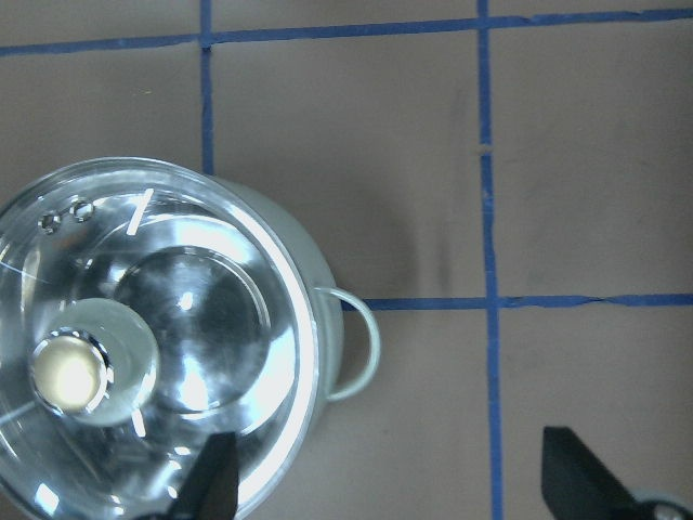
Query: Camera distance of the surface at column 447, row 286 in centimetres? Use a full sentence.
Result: From where the picture was taken, the surface at column 447, row 286 is about 42.7 centimetres away.
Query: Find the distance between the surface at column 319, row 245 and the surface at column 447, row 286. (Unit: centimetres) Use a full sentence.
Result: The vector from the surface at column 319, row 245 to the surface at column 447, row 286 has a length of 11.5 centimetres.
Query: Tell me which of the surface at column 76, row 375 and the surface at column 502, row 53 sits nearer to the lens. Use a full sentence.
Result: Of the surface at column 76, row 375 and the surface at column 502, row 53, nearest the camera position is the surface at column 76, row 375.
